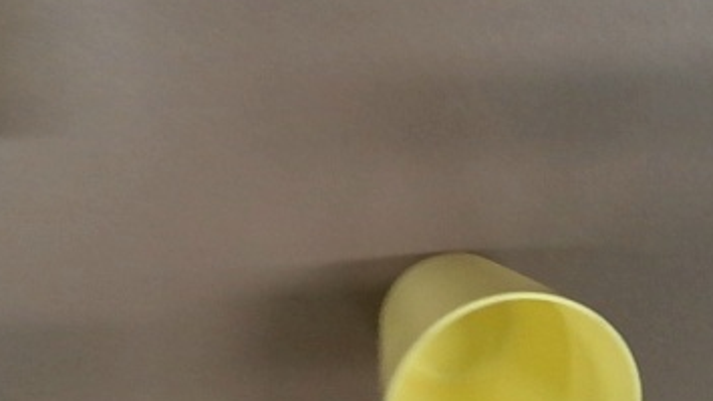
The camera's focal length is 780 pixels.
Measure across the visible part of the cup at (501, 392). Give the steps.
True size ~ 7.6 cm
Edges: (381, 392), (641, 392)
Apparent size = 641 - 381 = 260 px
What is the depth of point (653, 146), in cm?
29.8
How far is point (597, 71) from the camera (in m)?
0.290
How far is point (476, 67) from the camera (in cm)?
28.8
